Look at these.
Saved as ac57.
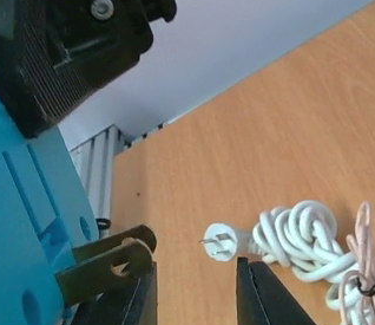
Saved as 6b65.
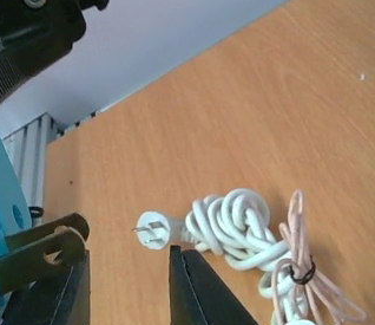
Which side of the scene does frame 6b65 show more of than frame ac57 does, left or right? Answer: right
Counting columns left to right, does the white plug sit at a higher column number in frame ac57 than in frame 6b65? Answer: yes
